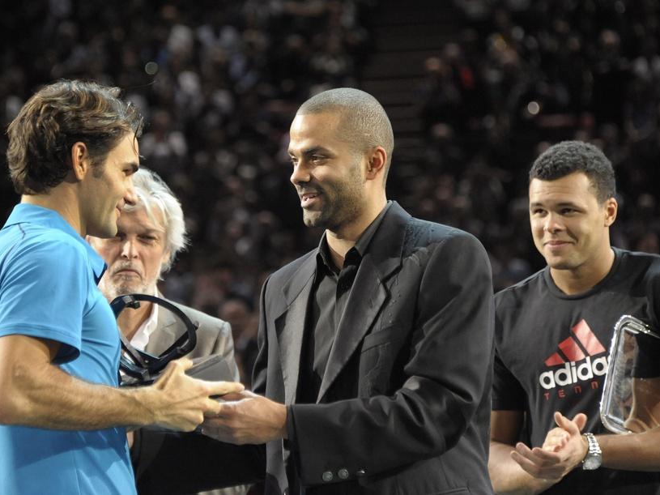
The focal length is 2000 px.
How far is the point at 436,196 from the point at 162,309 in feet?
42.8

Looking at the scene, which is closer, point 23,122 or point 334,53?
point 23,122

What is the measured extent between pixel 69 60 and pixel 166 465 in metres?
22.0

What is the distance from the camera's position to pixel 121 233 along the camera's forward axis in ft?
24.7

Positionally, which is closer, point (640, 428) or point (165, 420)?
point (165, 420)

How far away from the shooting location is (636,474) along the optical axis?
6730 millimetres

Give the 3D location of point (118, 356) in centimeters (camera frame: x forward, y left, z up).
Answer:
(502, 53, -28)

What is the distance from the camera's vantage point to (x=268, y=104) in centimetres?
2559

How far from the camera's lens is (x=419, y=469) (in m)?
5.24

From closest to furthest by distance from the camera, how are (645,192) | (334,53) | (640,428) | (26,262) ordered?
(26,262) → (640,428) → (645,192) → (334,53)

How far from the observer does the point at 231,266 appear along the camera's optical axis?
67.1ft

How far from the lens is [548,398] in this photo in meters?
6.94

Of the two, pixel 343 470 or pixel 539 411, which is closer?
pixel 343 470

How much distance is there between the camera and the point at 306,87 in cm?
2565

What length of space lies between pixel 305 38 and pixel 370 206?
21.6 meters

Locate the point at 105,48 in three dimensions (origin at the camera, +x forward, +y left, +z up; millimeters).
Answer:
(27563, 3102, 2755)

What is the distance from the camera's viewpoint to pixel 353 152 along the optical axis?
5751mm

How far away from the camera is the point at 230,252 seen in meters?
20.6

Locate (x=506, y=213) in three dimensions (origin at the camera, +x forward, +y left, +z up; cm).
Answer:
(2121, -187, 36)

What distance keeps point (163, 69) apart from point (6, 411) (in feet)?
74.6

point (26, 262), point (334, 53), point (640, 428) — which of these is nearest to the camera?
point (26, 262)

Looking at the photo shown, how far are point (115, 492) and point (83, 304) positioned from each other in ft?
1.60

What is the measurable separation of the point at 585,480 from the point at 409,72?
68.5 feet
